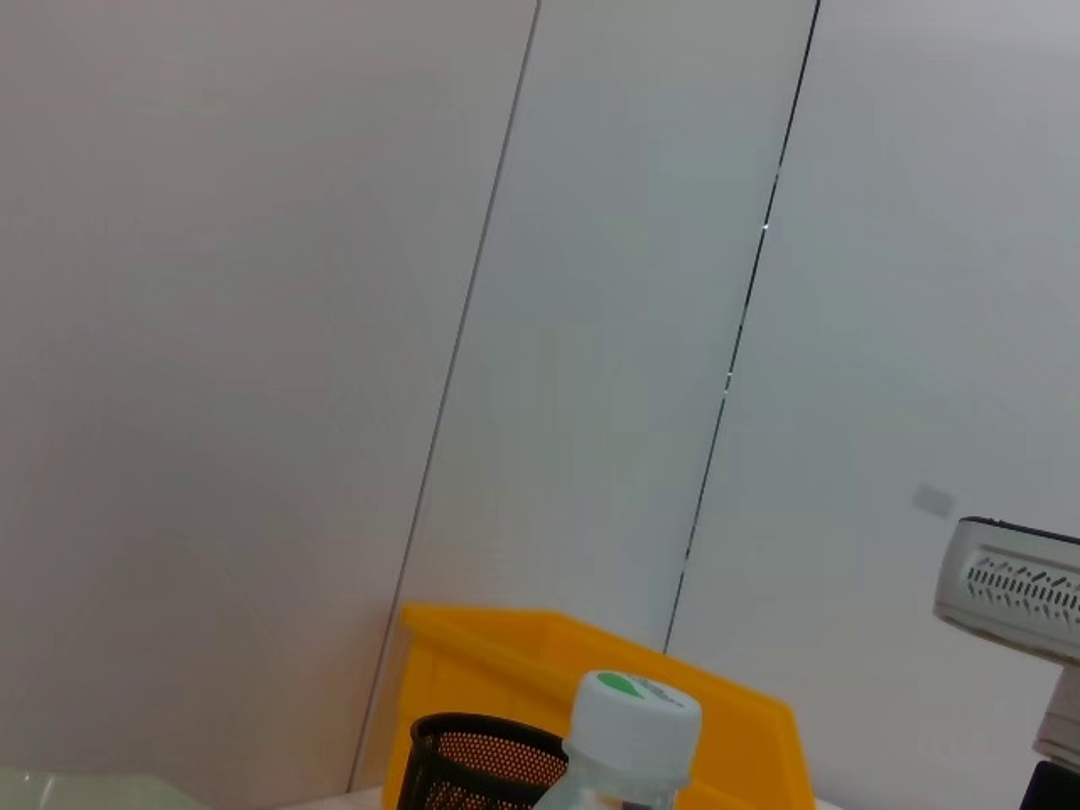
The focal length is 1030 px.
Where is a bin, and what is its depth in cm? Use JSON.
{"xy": [557, 650], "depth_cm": 68.7}
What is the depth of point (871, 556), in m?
0.894
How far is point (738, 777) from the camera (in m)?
0.591
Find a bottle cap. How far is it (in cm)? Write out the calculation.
Position in the image: (631, 719)
Edge pixels: (574, 711), (697, 741)
Apparent size = √((697 − 574)² + (741 − 711)²) = 127 px
Real size ≈ 3.0 cm
Depth = focal length × real size ÷ apparent size = 1030 × 3.0 ÷ 127 = 24.3 cm
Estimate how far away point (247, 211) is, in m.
0.493
